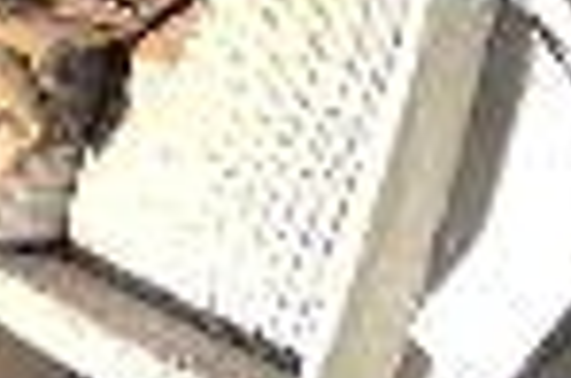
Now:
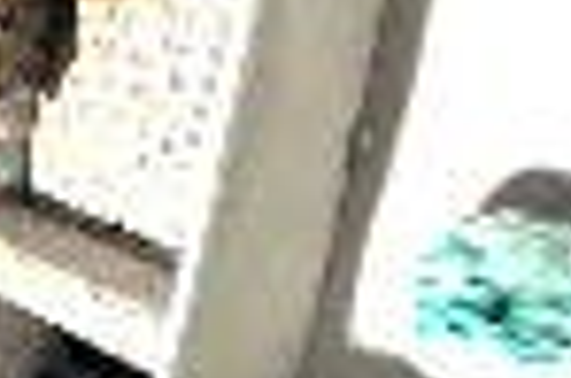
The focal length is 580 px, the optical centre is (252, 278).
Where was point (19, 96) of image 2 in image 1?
[67, 150]
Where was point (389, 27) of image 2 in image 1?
[473, 134]
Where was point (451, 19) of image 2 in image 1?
[533, 131]
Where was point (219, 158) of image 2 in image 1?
[344, 278]
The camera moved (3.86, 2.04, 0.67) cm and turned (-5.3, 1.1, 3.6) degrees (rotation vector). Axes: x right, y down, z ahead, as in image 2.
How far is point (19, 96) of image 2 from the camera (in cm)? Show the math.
Match in image 1: (67, 150)
Lens distortion: too large to triangulate
Depth by eye ≈ 85.0 cm
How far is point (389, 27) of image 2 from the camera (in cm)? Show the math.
Match in image 1: (473, 134)
Lens distortion: too large to triangulate
Depth by eye ≈ 30.4 cm
